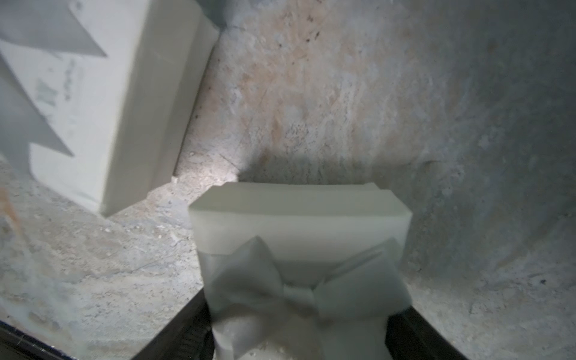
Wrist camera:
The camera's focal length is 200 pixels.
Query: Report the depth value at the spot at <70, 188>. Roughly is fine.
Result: 3 inches
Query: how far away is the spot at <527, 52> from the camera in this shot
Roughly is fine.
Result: 3 inches
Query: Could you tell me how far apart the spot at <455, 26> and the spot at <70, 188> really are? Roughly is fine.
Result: 6 inches
